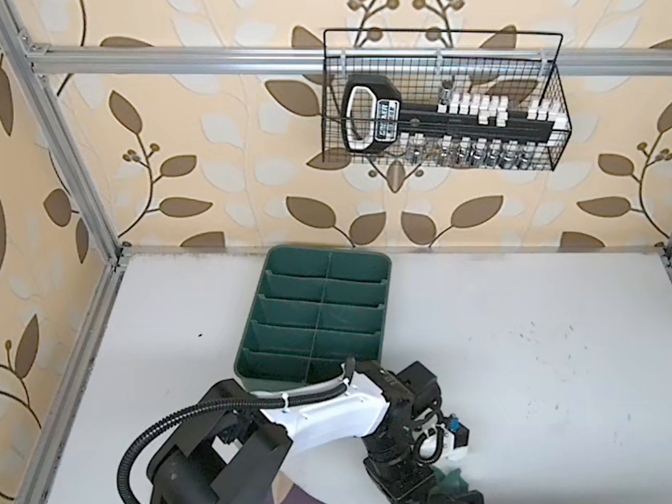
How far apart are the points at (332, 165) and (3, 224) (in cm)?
55.7
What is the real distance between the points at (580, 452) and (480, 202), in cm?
50.4
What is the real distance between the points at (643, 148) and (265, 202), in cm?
71.2
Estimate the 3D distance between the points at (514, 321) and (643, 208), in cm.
36.3
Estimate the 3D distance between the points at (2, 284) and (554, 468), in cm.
89.4
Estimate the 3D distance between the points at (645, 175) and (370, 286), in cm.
56.4
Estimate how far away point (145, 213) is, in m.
1.199
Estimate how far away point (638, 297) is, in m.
1.153
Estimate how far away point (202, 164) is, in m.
1.103
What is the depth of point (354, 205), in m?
1.181
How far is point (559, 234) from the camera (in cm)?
123.5
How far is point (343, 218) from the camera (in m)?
1.203
